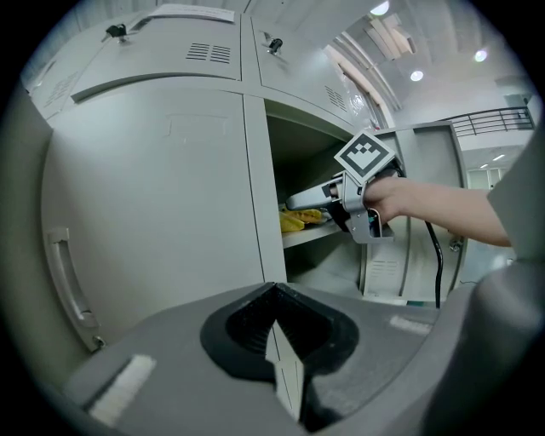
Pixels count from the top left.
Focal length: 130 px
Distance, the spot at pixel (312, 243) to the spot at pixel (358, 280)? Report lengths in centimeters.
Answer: 23.1 centimeters
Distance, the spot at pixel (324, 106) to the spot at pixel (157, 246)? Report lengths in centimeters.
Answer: 34.9 centimeters
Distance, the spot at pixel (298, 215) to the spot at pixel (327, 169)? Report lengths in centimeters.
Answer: 24.1 centimeters
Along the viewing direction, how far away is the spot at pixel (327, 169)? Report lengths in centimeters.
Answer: 39.6 centimeters
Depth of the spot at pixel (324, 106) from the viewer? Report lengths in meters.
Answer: 0.203 meters
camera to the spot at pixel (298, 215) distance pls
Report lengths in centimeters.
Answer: 26.6 centimeters
